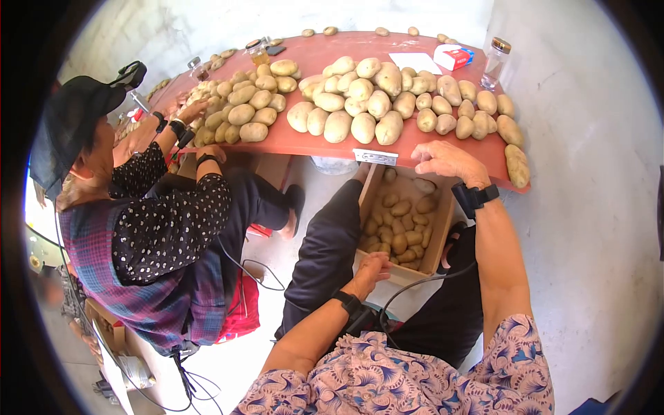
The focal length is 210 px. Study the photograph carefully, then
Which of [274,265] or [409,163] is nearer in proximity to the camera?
[409,163]

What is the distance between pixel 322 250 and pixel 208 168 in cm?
34.2

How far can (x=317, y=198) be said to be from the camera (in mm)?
869

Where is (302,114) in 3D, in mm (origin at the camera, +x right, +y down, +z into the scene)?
(-123, -252, 482)

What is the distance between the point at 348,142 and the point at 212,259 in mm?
415

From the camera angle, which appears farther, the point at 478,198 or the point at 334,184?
the point at 334,184

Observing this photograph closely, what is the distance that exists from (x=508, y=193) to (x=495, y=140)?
7.86 inches

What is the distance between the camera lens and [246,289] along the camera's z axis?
563 mm

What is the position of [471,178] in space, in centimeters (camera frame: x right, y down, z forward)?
(19.1, -5.8, 29.7)

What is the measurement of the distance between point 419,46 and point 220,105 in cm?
79.8

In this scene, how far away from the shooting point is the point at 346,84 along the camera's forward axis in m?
0.437

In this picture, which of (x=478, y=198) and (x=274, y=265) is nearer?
(x=478, y=198)

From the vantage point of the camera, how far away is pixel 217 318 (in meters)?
0.380

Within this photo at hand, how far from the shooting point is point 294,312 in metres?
0.400

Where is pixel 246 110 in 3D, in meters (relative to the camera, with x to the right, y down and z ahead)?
(-0.276, -0.273, 0.461)

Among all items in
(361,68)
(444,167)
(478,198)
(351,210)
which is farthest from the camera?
(351,210)

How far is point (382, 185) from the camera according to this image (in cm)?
86.0

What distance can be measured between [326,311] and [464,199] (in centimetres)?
32.1

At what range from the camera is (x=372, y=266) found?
1.449 feet

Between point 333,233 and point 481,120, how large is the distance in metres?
0.462

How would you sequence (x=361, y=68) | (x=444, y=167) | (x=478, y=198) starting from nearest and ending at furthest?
(x=478, y=198) < (x=444, y=167) < (x=361, y=68)

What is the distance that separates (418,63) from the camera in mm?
585

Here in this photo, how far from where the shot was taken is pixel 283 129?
1.722 feet
